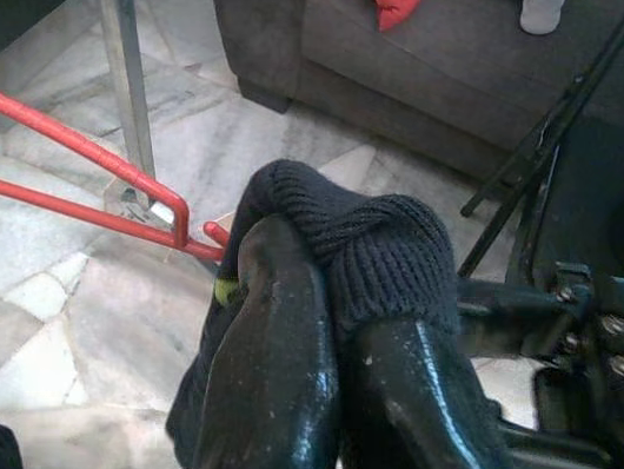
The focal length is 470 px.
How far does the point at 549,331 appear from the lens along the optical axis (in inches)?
5.64

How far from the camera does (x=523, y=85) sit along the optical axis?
759 mm

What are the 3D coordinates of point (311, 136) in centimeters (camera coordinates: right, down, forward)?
(-0.4, -20.9, 99.6)

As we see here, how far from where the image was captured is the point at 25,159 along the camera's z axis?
1.001m

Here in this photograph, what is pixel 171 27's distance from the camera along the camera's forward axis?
1.055 m

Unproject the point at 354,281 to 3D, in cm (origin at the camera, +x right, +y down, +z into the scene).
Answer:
(0.6, 0.7, 6.8)

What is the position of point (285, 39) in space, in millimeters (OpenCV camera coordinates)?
(-48, -343, 811)

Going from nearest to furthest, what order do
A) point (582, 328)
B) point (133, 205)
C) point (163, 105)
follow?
point (582, 328) → point (133, 205) → point (163, 105)

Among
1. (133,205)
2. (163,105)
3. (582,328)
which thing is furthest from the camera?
(163,105)

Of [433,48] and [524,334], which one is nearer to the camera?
[524,334]

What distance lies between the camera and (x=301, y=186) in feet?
0.303

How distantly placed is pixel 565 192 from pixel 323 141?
490 millimetres

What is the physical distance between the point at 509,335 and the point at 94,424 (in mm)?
838

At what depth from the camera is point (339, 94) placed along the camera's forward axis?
880 mm

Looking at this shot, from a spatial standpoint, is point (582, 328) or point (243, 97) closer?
point (582, 328)

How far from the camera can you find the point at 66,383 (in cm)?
81.4

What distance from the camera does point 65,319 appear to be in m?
0.864

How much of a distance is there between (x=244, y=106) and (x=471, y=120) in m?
0.464

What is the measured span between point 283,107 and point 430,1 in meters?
0.362

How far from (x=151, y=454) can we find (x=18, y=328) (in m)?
0.347

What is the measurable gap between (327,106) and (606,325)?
0.829 m

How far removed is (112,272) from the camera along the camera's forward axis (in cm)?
92.0

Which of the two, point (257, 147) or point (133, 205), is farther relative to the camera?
point (257, 147)
